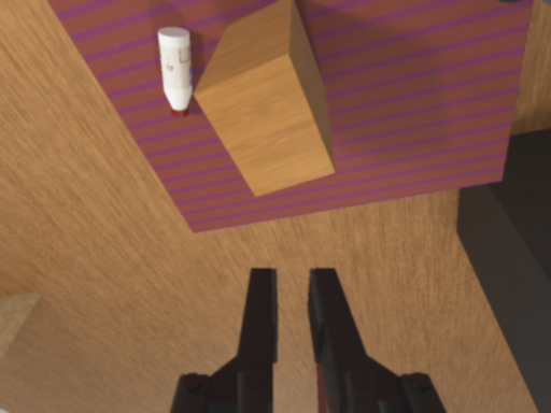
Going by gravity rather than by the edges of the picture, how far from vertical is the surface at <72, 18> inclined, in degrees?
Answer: 90°
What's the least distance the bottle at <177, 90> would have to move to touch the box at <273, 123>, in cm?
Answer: 5.7 centimeters
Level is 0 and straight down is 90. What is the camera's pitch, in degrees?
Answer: 48°
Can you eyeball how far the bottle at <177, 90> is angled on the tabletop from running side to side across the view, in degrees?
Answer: 84°
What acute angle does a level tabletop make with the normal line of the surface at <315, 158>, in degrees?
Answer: 90°
